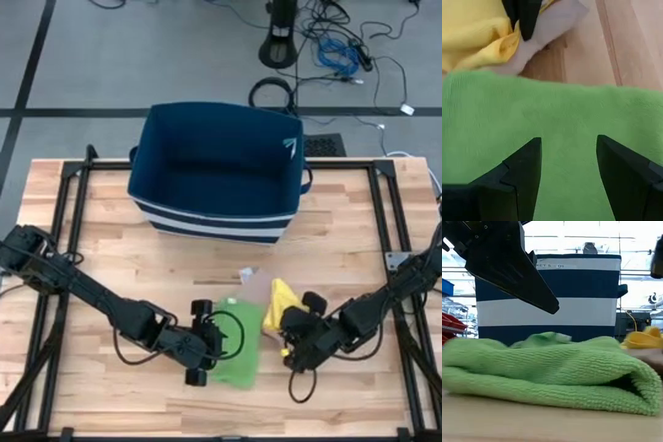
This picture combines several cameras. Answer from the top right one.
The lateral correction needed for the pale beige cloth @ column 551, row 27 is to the left.
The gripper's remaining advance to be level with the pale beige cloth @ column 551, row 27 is 14.9 cm.
